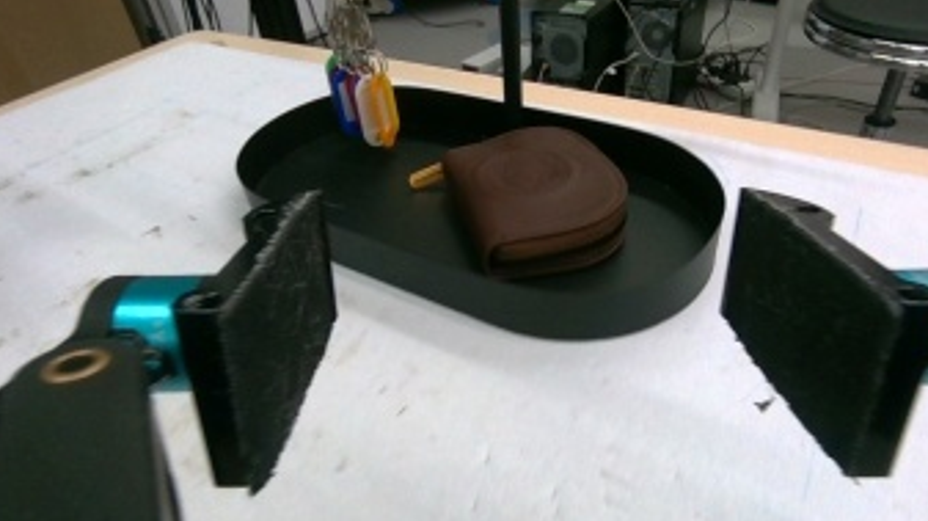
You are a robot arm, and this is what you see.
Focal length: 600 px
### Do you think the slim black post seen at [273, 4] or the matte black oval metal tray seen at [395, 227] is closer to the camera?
The matte black oval metal tray

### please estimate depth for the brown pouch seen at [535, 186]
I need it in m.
Roughly 0.315 m

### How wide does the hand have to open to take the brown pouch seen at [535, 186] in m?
Roughly 0.084 m

